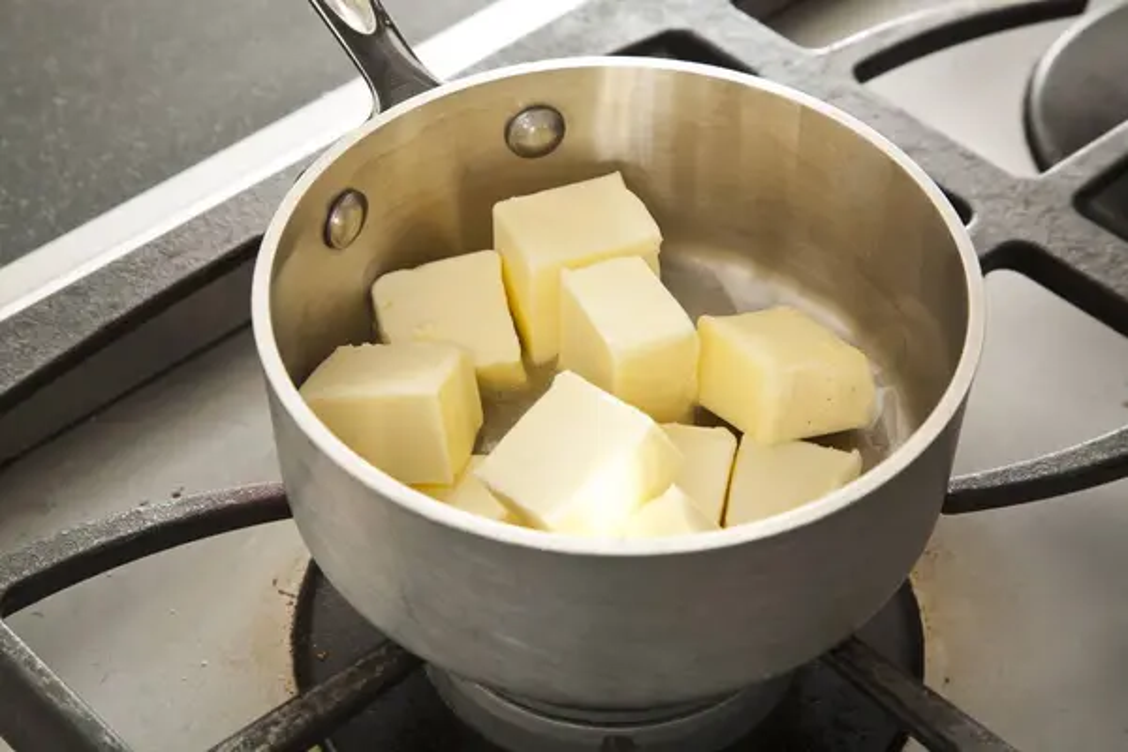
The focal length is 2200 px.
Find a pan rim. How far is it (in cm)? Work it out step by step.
Location: (578, 542)
Edges: (256, 339), (978, 344)
Size in the image = sqrt((978 - 256)**2 + (344 - 339)**2) = 722 px
Physical size ~ 13.7 cm
Depth = focal length * physical size / size in the image = 2200 * 13.7 / 722 = 41.7 cm
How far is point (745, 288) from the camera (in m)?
0.577
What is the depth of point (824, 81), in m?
0.605
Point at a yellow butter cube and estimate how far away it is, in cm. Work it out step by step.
Location: (579, 461)
Edges: (478, 472), (675, 450)
Size in the image = sqrt((675 - 478)**2 + (472 - 450)**2) = 198 px
Physical size ~ 4.2 cm
Depth = focal length * physical size / size in the image = 2200 * 4.2 / 198 = 46.7 cm
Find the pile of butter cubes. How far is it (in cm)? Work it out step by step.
Location: (595, 388)
Edges: (341, 348), (871, 422)
Size in the image = sqrt((871 - 341)**2 + (422 - 348)**2) = 535 px
Physical size ~ 12.4 cm
Depth = focal length * physical size / size in the image = 2200 * 12.4 / 535 = 51.0 cm
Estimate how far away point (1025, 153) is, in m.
0.624
